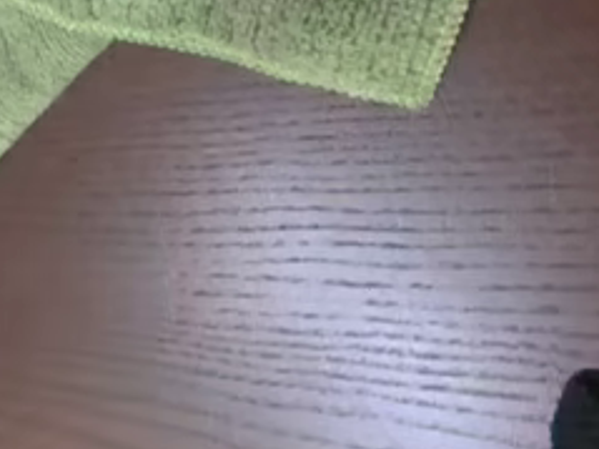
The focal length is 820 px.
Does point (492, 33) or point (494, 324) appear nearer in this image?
point (492, 33)

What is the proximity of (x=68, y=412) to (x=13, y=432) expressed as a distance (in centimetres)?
3.3

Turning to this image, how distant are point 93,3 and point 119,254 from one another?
0.269 ft

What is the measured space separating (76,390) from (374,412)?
0.107 meters

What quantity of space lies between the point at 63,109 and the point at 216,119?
5.2 cm

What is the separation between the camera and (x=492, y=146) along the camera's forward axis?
20.2 cm

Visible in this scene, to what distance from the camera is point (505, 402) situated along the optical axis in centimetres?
22.9

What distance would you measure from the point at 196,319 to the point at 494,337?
86mm

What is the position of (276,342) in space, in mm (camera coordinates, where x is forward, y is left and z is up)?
(247, 8, -34)

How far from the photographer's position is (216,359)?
25.7cm

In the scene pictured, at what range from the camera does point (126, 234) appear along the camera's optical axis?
0.820ft

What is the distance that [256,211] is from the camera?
231 millimetres

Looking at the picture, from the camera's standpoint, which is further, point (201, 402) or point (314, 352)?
point (201, 402)

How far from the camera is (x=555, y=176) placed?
200 mm

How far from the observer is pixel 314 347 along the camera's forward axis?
0.796 ft

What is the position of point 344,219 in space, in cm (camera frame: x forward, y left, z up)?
(22.3, -1.1, 0.2)

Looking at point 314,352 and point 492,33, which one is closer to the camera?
point 492,33

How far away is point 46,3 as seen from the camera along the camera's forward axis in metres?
0.215

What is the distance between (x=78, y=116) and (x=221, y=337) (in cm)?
8.0

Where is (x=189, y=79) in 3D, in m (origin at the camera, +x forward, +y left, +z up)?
(0.221, 0.031, 0.040)

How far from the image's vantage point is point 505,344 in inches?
8.75

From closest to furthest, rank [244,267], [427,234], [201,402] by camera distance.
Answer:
[427,234], [244,267], [201,402]

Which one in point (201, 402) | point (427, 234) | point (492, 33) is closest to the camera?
point (492, 33)
